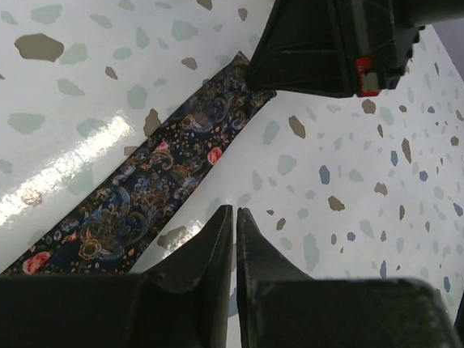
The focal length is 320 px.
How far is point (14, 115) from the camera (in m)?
0.15
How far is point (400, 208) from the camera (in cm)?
30.8
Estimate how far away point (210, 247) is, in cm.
9.4
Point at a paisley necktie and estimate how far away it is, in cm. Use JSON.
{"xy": [102, 237], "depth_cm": 15.7}
